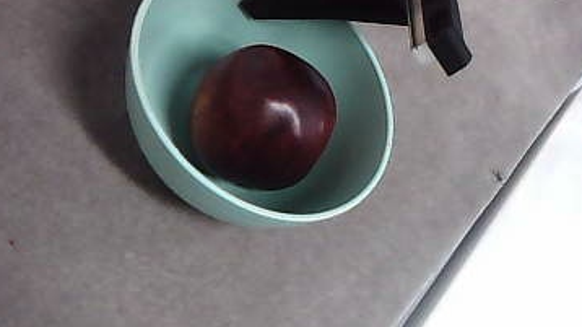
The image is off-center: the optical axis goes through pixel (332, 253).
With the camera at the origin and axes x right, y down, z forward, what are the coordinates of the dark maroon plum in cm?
(-2.8, -6.0, 30.0)
